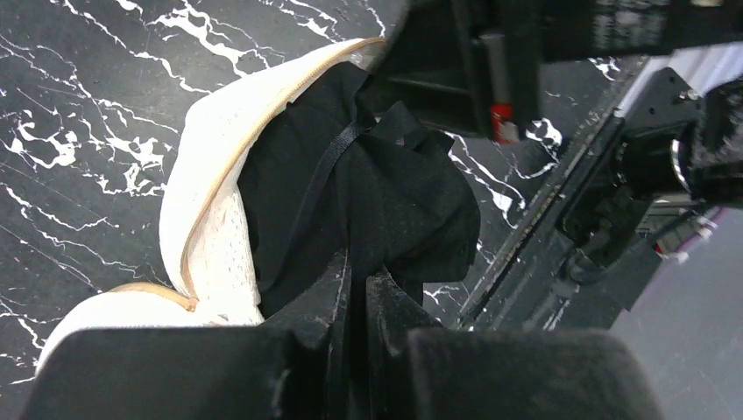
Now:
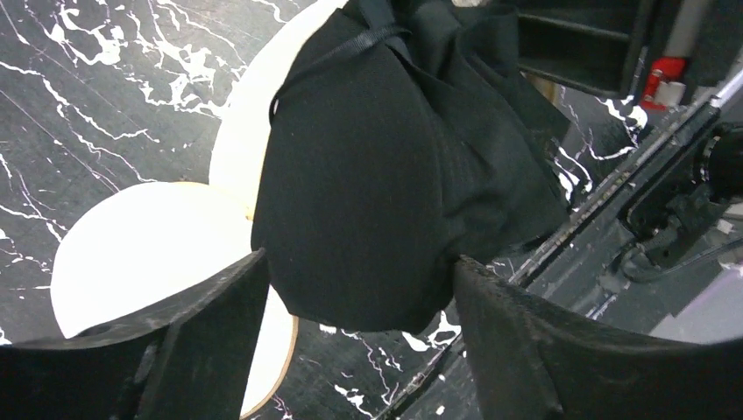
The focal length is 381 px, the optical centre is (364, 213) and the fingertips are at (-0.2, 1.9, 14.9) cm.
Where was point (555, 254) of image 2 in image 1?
[506, 270]
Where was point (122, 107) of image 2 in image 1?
[81, 201]
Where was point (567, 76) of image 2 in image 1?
[443, 123]
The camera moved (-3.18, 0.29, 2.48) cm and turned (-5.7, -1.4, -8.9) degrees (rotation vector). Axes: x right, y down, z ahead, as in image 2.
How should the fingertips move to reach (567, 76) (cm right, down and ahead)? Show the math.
In image 1: (443, 123)
Lens distortion: small
With the camera's turn undone = (443, 123) rotated by (5.7, 1.4, 8.9) degrees = (471, 96)
Disparity in x = 471 - 567 = -96 px
Pixels from centre = 471 - 364 = 107 px
Depth = (focal length * move right - pixels from centre * move ahead) / disparity = (381 * (-3.18) - 107 * 2.48) / (-96) = (-1211.58 - 265.36) / (-96) = -1476.94 / (-96) = 15.4 cm
Right of the camera = (x - centre x) * depth / focal length = (567 - 364) * 15.4 / 381 = 8.2 cm
Down from the camera = (y - centre y) * depth / focal length = (76 - 213) * 15.4 / 381 = -5.5 cm
Offset = (right, down, depth) - fingertips = (8.2, -5.5, 15.4) - (-0.2, 1.9, 14.9) = (8.4, -7.4, 0.5) cm
If I closed now, would that point be between the fingertips? no
